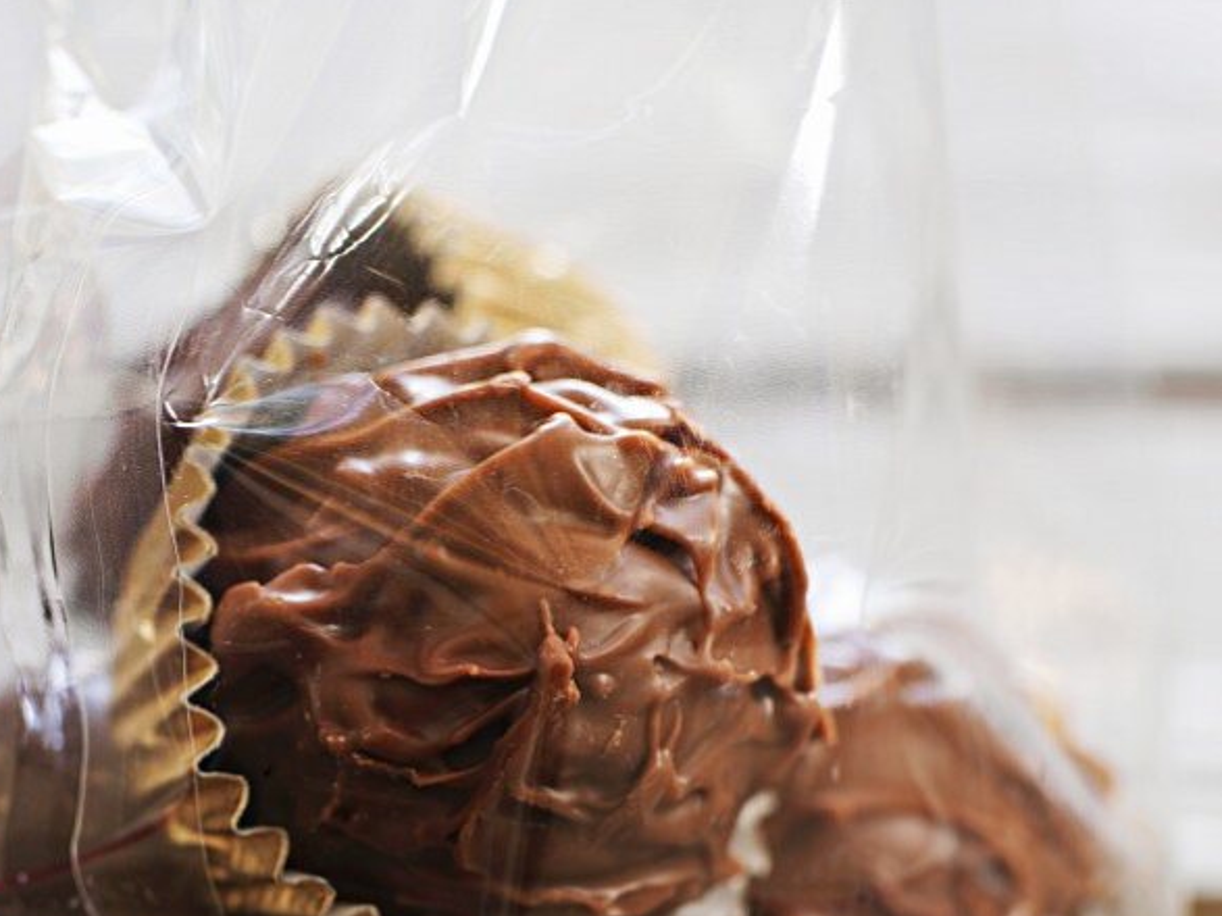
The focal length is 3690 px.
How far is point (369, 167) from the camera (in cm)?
21.1
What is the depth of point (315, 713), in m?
0.203
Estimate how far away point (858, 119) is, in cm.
22.1
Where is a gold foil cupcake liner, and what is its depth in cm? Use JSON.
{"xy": [196, 731], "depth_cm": 20.7}
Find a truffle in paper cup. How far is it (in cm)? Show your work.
Location: (540, 665)
Edge pixels: (184, 467), (754, 823)
Span in pixels = sqrt((754 - 184)^2 + (823 - 467)^2) = 672 px
Real span: about 3.8 cm
Distance from the camera = focal length * real span / span in pixels = 3690 * 3.8 / 672 = 20.9 cm
